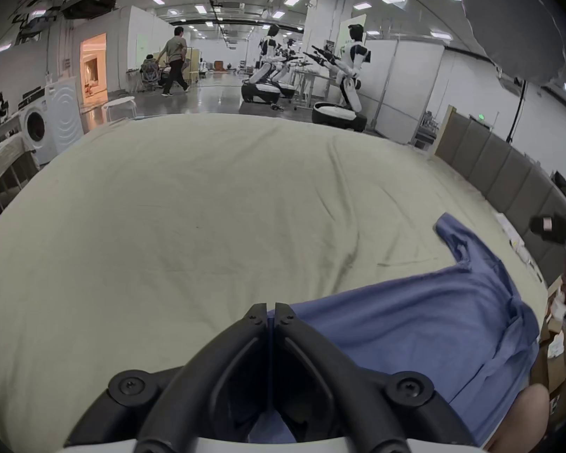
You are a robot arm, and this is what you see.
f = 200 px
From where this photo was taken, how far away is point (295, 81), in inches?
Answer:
168.5 inches
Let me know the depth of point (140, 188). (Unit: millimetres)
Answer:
305 millimetres
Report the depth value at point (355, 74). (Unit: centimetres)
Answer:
183.4 centimetres
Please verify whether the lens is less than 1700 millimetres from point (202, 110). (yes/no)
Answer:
no
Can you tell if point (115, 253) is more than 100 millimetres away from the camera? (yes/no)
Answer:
yes
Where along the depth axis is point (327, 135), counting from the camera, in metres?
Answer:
0.713 metres
